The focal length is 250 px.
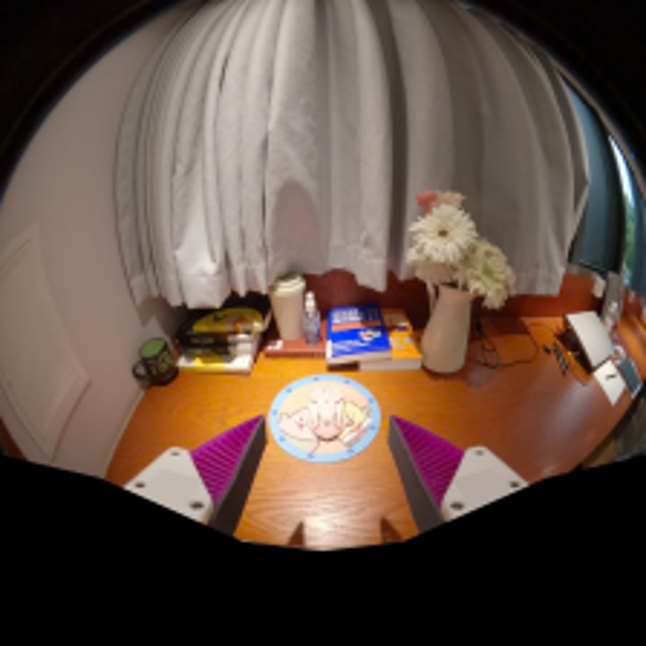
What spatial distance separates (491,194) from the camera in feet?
1.548

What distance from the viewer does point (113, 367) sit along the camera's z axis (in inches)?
16.60

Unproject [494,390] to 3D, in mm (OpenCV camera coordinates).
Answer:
(403, 162, 477)

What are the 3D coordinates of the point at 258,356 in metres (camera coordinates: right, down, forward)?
(-0.170, 0.088, 0.637)

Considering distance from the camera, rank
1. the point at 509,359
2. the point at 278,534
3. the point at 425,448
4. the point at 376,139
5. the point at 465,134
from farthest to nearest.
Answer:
the point at 509,359 → the point at 465,134 → the point at 376,139 → the point at 278,534 → the point at 425,448

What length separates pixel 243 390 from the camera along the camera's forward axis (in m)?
0.538

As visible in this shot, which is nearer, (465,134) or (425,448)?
(425,448)

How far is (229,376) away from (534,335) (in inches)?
37.47

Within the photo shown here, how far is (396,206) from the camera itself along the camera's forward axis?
487 mm

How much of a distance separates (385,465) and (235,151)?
24.34 inches

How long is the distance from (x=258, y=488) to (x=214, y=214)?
0.490m

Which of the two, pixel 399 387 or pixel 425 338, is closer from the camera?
pixel 399 387

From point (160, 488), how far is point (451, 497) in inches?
4.27

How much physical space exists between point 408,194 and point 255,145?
0.320 meters

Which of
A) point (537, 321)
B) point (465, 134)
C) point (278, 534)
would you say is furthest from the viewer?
point (537, 321)

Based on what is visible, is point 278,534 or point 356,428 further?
point 356,428

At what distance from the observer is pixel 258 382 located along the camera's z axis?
559 millimetres

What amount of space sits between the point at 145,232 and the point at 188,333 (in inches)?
11.48

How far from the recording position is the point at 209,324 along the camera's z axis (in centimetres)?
61.2

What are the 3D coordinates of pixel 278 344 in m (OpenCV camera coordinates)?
(-0.115, 0.057, 0.635)

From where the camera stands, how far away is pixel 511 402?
1.435 ft

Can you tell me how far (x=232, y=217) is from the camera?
0.425 meters

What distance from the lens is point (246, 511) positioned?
0.306 meters
